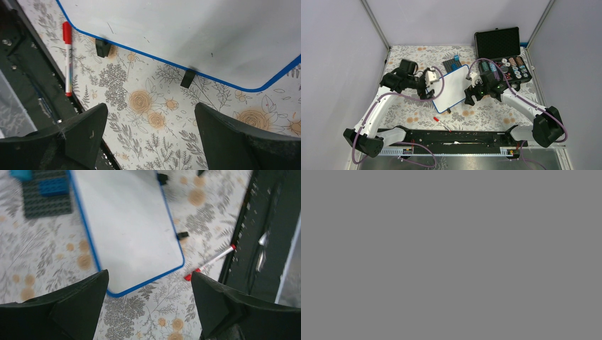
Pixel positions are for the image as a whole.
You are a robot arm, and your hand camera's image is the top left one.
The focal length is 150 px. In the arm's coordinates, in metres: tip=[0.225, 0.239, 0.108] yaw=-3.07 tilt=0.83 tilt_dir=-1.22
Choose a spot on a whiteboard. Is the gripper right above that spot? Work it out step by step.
Whiteboard: pixel (198, 32)
Where the gripper would land: (170, 93)
Gap right in the image ≈ 0.043 m
Gap up in the image ≈ 0.073 m
Image right, in the arm's axes = (cos(yaw), sin(yaw)) = (cos(-3.07), sin(-3.07)) = (-0.997, -0.072)
Image up, in the arm's axes = (-sin(yaw), cos(yaw)) = (0.072, -0.997)
Move = gap right × image right + gap up × image up = 0.043 × (-0.997, -0.072) + 0.073 × (0.072, -0.997) = (-0.038, -0.076) m
Target = tip + move = (0.225, 0.239) + (-0.038, -0.076) = (0.187, 0.163) m
Distance to move = √((-0.038)² + (-0.076)²) = 0.085 m
Lined up (within 0.02 m)? 0.085 ≥ 0.02, so no
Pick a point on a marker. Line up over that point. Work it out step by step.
Marker: pixel (68, 60)
Where the gripper would land: (170, 93)
Gap right in the image ≈ -0.195 m
Gap up in the image ≈ 0.058 m
Image right, in the arm's axes = (cos(yaw), sin(yaw)) = (cos(-3.07), sin(-3.07)) = (-0.997, -0.072)
Image up, in the arm's axes = (-sin(yaw), cos(yaw)) = (0.072, -0.997)
Move = gap right × image right + gap up × image up = -0.195 × (-0.997, -0.072) + 0.058 × (0.072, -0.997) = (0.199, -0.044) m
Target = tip + move = (0.225, 0.239) + (0.199, -0.044) = (0.424, 0.195) m
Distance to move = √(0.199² + (-0.044)²) = 0.204 m
Already lined up (within 0.02 m)? 0.204 ≥ 0.02, so no
